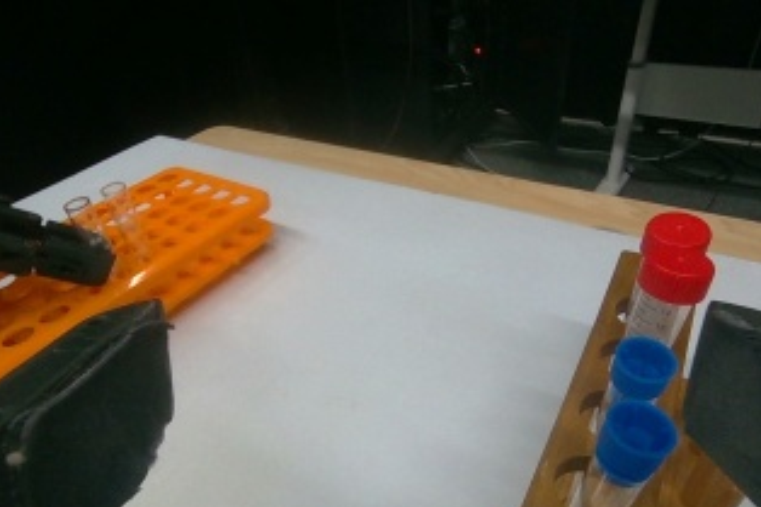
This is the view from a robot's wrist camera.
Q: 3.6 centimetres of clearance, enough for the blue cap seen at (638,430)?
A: Yes.
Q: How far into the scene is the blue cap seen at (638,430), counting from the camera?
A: 12.9 centimetres.
